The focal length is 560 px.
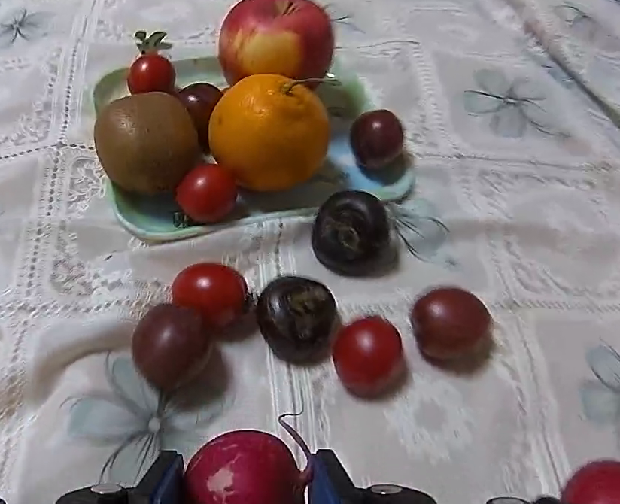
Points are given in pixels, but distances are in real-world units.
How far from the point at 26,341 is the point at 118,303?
0.048 metres

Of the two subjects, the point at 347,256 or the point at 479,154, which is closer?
the point at 347,256

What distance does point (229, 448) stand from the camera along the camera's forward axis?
0.132 m

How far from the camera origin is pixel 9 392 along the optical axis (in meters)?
0.214

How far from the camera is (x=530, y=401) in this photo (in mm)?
276

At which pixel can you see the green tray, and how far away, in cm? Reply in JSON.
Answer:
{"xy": [141, 223], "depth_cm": 29.8}

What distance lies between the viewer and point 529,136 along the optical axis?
0.408 metres

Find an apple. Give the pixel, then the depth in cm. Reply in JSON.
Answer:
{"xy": [276, 37], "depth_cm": 32.3}

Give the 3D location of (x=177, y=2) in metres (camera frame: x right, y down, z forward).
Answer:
(-0.112, -0.228, 0.461)

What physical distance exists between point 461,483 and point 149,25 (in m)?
0.404

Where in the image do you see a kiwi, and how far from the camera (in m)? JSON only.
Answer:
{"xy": [146, 144], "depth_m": 0.288}

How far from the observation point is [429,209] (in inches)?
13.65

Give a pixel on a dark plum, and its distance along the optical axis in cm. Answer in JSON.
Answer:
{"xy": [171, 344], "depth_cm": 23.4}

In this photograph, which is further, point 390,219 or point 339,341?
point 390,219

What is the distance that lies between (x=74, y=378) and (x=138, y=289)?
0.185 ft

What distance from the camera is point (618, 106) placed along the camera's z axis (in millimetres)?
508

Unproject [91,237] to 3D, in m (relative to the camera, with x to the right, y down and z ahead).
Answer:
(-0.116, -0.010, 0.285)

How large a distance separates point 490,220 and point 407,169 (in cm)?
6.4

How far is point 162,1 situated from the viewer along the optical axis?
461mm

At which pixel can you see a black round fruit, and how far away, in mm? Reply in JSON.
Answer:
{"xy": [296, 317], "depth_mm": 264}

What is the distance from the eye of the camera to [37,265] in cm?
26.2

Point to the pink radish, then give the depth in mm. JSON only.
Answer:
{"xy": [244, 499], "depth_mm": 124}
